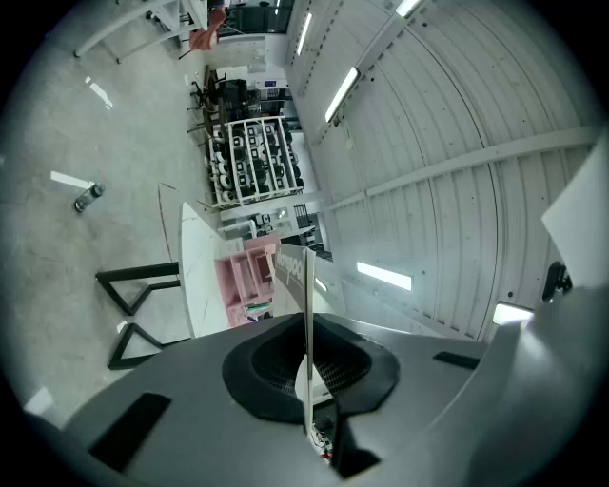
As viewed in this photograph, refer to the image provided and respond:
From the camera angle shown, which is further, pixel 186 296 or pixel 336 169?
pixel 336 169

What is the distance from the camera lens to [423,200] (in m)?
1.491

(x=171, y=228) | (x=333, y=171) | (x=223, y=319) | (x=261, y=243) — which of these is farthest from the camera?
(x=333, y=171)

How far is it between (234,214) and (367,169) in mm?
2968

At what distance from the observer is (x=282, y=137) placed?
3023 millimetres

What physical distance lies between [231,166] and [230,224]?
1.373 m

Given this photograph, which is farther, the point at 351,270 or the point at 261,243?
the point at 351,270

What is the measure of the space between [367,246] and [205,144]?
4.321m

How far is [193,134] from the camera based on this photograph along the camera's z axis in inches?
75.67

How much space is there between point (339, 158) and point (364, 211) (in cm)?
139.1

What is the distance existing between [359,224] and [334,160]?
1.654 metres

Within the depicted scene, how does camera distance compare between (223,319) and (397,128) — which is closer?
(223,319)

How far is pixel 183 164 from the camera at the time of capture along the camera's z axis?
5.240 ft

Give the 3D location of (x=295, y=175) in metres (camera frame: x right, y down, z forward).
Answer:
(-0.229, -1.580, 3.192)

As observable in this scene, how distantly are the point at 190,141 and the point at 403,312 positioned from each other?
473.6 cm

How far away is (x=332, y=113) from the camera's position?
205.7cm

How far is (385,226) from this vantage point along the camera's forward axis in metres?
2.267

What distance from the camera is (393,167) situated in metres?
1.777

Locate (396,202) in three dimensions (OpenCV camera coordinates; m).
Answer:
(1.384, -0.615, 1.929)

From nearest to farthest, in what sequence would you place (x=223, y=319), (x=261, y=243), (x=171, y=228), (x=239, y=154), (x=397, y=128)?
1. (x=223, y=319)
2. (x=261, y=243)
3. (x=171, y=228)
4. (x=397, y=128)
5. (x=239, y=154)

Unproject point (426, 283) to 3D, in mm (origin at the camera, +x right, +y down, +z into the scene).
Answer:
(1749, 599, 1663)

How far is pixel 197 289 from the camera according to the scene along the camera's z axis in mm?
381

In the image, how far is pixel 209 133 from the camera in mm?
2082
